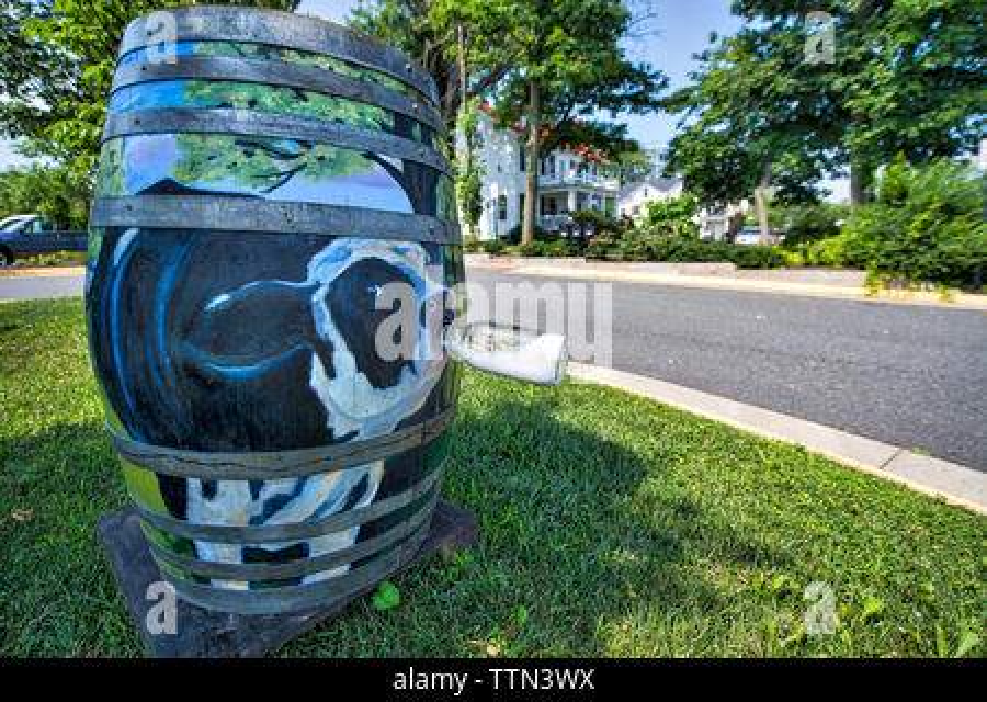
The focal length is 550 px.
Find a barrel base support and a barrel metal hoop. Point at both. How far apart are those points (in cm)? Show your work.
Barrel base support: at (220, 624), depth: about 104.9 cm
Barrel metal hoop: at (266, 218), depth: about 86.8 cm
Difference across the image: about 74.6 cm
Depth difference = 104.9 - 86.8 = 18.1 cm
Total distance = sqrt(difference across the image^2 + depth difference^2) = sqrt(74.6^2 + 18.1^2) = 76.8 cm
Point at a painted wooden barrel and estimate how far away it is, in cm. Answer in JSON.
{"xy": [270, 301], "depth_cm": 88.8}
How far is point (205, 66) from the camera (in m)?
0.874
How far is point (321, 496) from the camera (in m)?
1.003
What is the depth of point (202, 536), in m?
0.994
